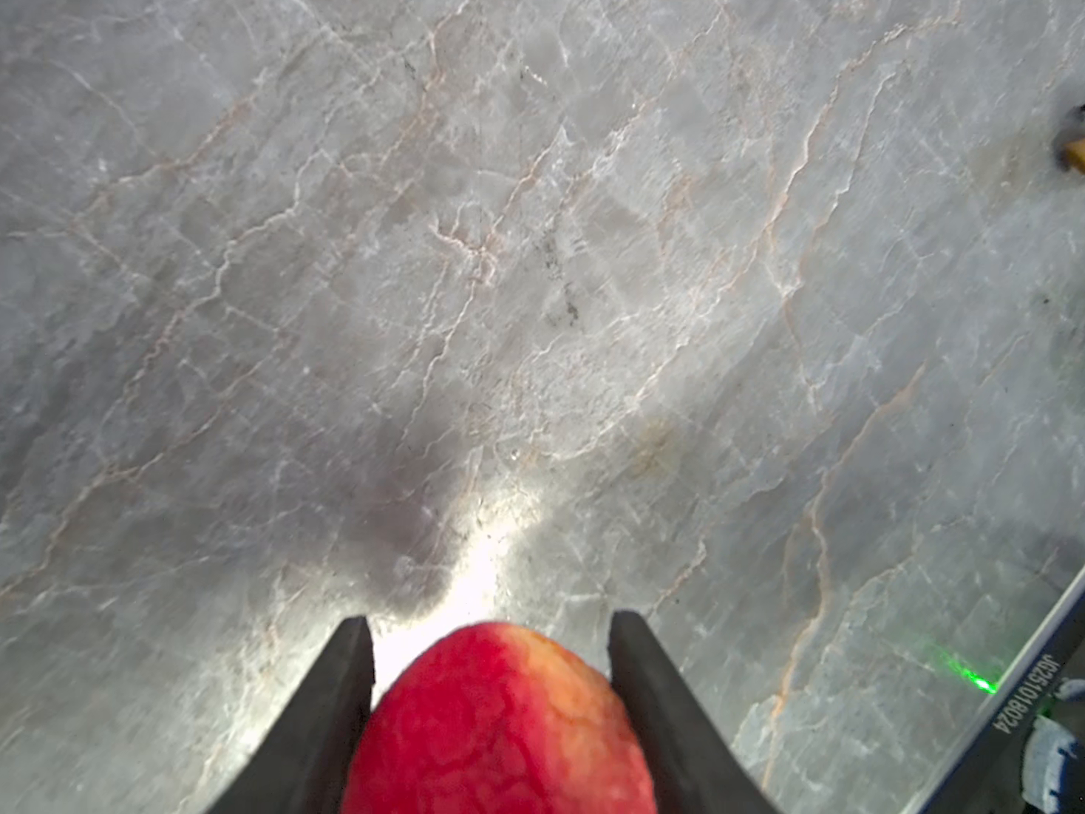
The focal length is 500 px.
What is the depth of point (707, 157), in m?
0.17
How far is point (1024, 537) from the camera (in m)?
0.22
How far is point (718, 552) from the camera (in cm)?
17.1
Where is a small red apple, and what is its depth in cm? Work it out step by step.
Pixel: (497, 729)
Endpoints: (370, 718), (627, 718)
Size in pixels = 627 − 370 = 257 px
Physical size ≈ 3.7 cm
Distance = focal length × physical size / size in pixels = 500 × 3.7 / 257 = 7.2 cm
